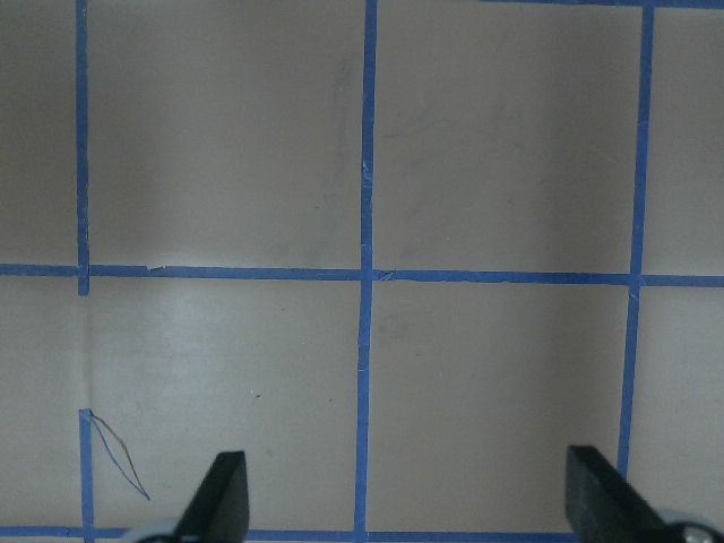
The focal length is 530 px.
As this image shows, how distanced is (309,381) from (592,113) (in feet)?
1.11

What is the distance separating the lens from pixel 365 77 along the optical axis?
1.470ft

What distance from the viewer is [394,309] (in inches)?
18.27

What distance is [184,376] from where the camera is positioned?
466 mm

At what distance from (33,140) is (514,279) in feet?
1.42

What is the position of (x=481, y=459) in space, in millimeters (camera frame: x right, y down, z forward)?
(106, 170, 476)

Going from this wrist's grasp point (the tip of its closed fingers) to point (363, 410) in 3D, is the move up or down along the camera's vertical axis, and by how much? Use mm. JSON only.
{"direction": "down", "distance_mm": 66}

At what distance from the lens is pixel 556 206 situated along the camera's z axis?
0.46 m

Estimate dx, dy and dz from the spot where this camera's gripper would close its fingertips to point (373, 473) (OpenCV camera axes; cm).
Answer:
(-0.3, 12.5, 31.5)

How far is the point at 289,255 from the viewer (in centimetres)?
45.9

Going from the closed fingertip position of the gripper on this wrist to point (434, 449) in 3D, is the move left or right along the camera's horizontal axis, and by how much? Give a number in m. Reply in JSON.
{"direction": "right", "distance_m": 0.052}

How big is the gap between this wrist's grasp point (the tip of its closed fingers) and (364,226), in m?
0.31

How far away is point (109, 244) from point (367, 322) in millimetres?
234

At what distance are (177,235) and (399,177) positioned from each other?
200 mm

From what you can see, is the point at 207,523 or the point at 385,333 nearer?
the point at 207,523

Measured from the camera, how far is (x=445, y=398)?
471mm

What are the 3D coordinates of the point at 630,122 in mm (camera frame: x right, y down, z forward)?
(230, -129, 454)

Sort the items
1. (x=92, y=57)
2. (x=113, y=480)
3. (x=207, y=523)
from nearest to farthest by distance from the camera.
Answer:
(x=207, y=523) < (x=92, y=57) < (x=113, y=480)

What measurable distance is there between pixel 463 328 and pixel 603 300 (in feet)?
0.42

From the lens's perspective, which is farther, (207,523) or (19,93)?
(19,93)

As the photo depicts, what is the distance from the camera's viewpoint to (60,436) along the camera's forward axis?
1.538 ft

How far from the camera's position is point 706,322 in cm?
46.9

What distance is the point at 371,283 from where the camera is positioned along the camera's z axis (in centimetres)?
46.2

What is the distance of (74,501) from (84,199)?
272 mm

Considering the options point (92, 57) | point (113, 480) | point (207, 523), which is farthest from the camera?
point (113, 480)

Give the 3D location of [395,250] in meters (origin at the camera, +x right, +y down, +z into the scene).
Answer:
(0.027, -0.018, 0.460)

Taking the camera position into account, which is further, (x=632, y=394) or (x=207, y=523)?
(x=632, y=394)
